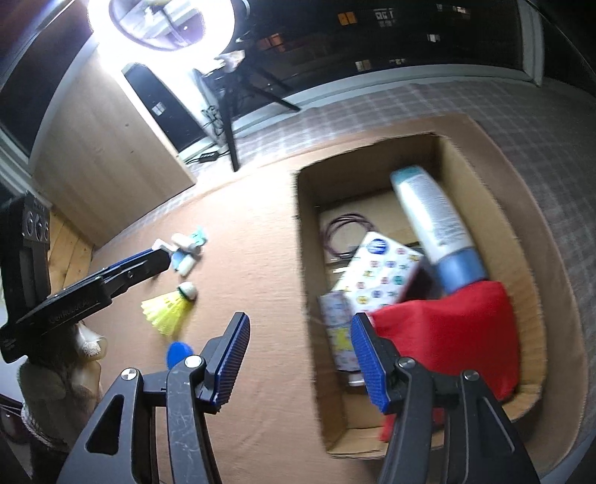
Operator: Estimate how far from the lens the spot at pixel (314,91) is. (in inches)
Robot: Roughly 16.3 in.
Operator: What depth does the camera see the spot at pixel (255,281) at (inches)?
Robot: Roughly 10.4 in.
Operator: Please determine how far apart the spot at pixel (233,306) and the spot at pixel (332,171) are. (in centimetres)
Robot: Roughly 18.9 cm.
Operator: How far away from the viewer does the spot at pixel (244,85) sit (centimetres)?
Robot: Roughly 32.9 cm.
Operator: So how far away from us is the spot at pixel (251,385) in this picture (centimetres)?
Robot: Roughly 21.0 cm.
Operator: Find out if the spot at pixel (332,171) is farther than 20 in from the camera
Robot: Nope.
